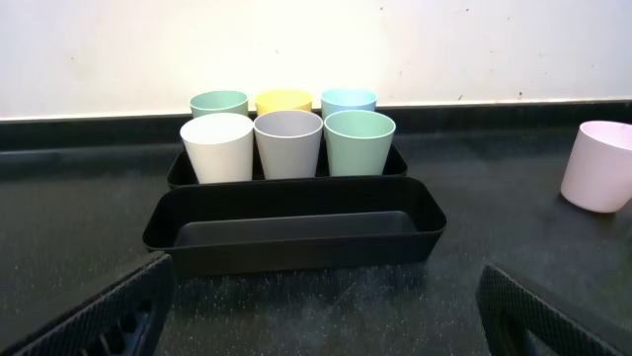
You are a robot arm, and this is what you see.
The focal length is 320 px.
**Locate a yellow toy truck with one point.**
I can't tell, because I don't see any yellow toy truck.

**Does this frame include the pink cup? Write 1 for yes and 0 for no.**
1

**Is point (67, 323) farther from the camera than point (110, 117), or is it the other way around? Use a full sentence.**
When point (67, 323) and point (110, 117) are compared by camera distance, the farther is point (110, 117).

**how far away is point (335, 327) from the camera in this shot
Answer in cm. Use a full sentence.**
The range from the camera to point (335, 327) is 25 centimetres.

